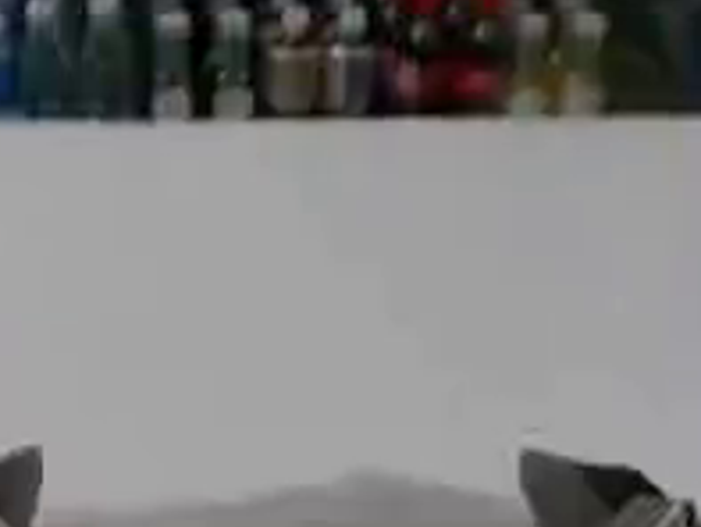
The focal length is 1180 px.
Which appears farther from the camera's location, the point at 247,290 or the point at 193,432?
the point at 247,290

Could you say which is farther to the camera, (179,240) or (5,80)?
(5,80)

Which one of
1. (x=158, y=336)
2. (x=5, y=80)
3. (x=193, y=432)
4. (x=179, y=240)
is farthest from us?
(x=5, y=80)

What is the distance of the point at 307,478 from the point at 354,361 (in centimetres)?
6.8

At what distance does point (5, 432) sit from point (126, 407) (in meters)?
0.042

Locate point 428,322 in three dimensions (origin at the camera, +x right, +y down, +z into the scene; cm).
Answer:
(2.8, 2.2, 46.1)

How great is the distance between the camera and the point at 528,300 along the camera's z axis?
482mm

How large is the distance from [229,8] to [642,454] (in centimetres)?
108.5

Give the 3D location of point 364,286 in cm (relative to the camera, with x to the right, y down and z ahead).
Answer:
(0.4, 0.9, 47.9)

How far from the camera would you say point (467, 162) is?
58.4 cm

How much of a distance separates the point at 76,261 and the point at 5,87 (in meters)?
0.921

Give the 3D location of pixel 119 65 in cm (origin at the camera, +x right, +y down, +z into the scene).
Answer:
(-27.3, -23.1, 134.5)

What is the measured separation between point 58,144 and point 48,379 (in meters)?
0.193

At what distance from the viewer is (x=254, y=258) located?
19.34 inches

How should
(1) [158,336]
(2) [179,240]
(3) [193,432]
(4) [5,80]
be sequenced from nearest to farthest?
(3) [193,432] < (1) [158,336] < (2) [179,240] < (4) [5,80]

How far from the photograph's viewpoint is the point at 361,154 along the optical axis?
58.3 cm

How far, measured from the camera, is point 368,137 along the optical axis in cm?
60.4

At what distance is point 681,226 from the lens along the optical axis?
0.546 m

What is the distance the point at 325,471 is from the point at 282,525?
1.12 inches

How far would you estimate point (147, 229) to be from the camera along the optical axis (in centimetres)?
50.5

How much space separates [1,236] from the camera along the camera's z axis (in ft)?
1.606

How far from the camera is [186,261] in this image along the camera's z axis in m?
0.484
